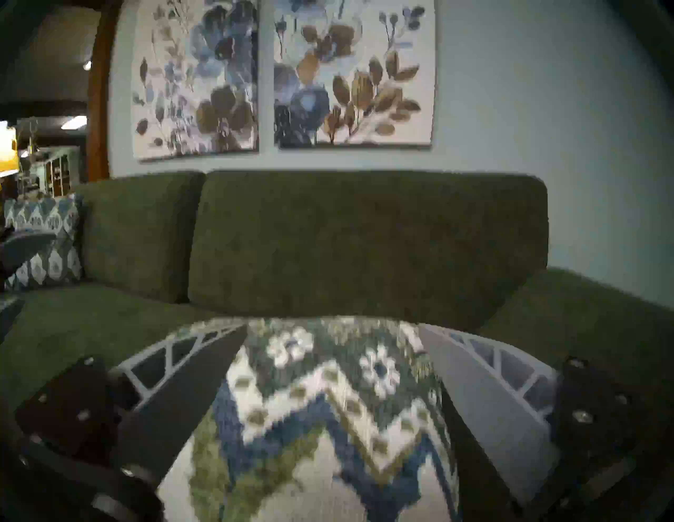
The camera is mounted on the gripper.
Query: Please estimate how far the point at (x=168, y=297) lies from the point at (x=92, y=163). In millimetres, please.
Result: 1333
Query: Which of the point at (x=117, y=252) or the point at (x=251, y=193) is the shorter distance from the camera?
Result: point at (x=251, y=193)
Query: How far into the scene is the point at (x=168, y=297), counting from the camera (millimetres)?
Result: 793
Query: Find the difference in distance from the camera, the point at (x=403, y=153) versus the point at (x=383, y=262). In millimetres, please.
Result: 325
Query: Please tell me whether the point at (x=92, y=163) or the point at (x=371, y=96) is farther from the camera.
Result: point at (x=92, y=163)
Query: How far apart are the point at (x=117, y=252) and the point at (x=383, y=262) in real space, point to point (millimetres)?
Result: 943
Query: How distant is the point at (x=251, y=193) from the point at (x=403, y=153) (millimetres)?
Result: 573
